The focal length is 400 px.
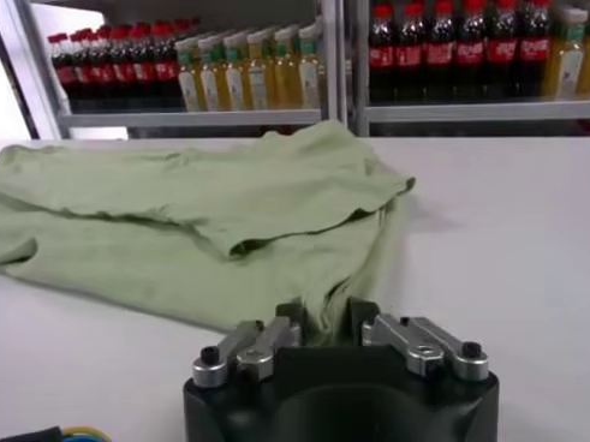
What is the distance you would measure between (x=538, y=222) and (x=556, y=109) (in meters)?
0.764

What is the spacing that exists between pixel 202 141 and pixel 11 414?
1.514 ft

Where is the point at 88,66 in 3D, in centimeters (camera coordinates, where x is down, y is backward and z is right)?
(-46.2, -123.1, -61.8)

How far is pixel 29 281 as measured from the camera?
12.36 inches

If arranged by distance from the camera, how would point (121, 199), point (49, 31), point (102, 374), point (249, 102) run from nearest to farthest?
point (102, 374) → point (121, 199) → point (249, 102) → point (49, 31)

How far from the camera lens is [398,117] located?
3.298 ft

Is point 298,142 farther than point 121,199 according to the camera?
Yes

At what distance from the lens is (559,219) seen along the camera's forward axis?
308 mm

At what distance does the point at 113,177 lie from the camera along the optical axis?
483 mm

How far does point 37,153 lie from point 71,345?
449mm

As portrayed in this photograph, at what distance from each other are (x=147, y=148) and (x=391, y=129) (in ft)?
2.670

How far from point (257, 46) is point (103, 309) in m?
0.957

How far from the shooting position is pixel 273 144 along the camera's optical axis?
516mm

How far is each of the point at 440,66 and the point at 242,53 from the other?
527mm

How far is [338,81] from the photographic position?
0.937 metres

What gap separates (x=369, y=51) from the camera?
0.991 m

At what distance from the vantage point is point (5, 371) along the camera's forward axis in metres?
0.229

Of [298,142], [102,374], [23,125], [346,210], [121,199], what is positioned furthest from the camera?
[23,125]

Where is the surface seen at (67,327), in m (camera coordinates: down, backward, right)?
(0.068, -0.260, -0.144)

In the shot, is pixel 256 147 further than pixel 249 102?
No

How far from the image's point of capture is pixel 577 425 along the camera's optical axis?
6.27 inches

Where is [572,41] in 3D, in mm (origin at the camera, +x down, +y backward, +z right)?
(-400, -851, 619)
